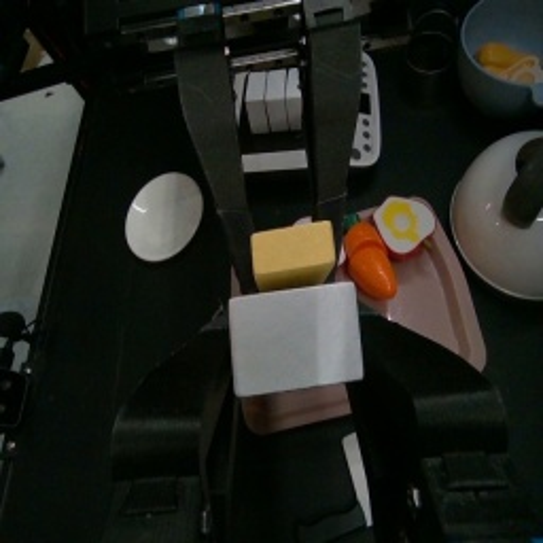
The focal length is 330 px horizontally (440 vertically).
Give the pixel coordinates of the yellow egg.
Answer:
(295,255)

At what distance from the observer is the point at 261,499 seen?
0.959 feet

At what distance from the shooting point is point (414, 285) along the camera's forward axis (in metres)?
0.351

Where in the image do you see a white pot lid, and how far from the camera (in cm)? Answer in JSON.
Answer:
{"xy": [501, 213], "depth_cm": 30.6}

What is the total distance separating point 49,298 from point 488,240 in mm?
495

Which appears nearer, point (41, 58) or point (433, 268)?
point (433, 268)

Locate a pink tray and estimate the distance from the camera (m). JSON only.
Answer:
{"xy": [429, 314], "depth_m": 0.335}

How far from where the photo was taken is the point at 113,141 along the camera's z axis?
20.65 inches

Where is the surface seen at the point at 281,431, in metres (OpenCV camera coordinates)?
(0.007, 0.114, 0.313)

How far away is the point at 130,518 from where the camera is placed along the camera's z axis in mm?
66

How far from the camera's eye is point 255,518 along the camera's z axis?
0.287 metres

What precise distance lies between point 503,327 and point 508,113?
0.202m

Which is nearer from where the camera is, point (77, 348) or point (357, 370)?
point (357, 370)

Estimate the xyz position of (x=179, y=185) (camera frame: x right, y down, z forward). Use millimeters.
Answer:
(-128, -86, 454)

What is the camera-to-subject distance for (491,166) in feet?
1.057

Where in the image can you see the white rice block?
[293, 340]

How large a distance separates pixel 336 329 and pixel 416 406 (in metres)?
0.024

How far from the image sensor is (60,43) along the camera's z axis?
657mm

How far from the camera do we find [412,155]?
1.387 feet

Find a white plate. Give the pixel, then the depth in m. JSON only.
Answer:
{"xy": [164, 215], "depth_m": 0.438}

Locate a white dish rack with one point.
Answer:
[298, 102]

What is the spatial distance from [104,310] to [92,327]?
2.0cm

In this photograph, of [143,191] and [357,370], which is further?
[143,191]
